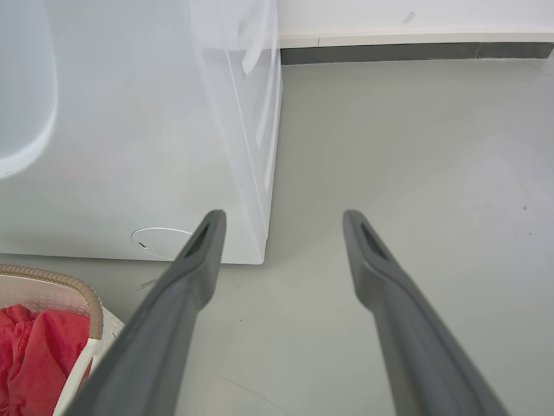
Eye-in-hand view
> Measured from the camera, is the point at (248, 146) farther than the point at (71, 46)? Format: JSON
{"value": true}
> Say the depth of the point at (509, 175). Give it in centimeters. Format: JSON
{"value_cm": 53.5}
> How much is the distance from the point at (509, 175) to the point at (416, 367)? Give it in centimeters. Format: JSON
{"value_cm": 62.7}
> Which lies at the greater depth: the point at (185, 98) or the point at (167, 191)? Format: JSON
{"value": "point at (167, 191)"}
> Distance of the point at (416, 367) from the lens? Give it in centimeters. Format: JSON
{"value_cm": 6.3}
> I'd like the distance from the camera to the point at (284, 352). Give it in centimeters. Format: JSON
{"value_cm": 41.0}
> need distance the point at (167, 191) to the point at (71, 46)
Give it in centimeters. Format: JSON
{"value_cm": 15.0}
